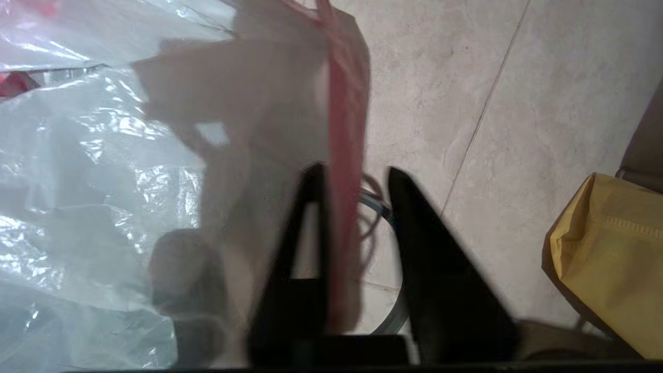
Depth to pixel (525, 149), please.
Around 413 millimeters.
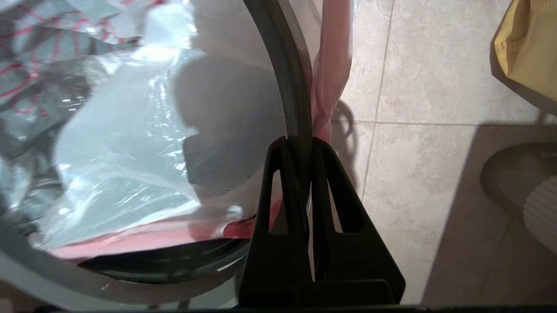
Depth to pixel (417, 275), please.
Around 603 millimeters.
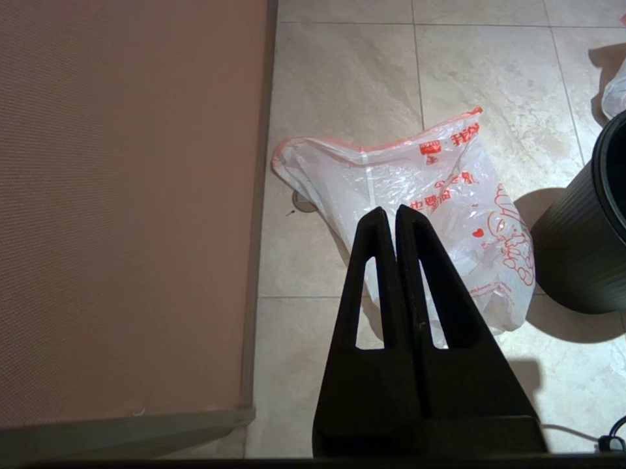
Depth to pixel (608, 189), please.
Around 444 millimeters.
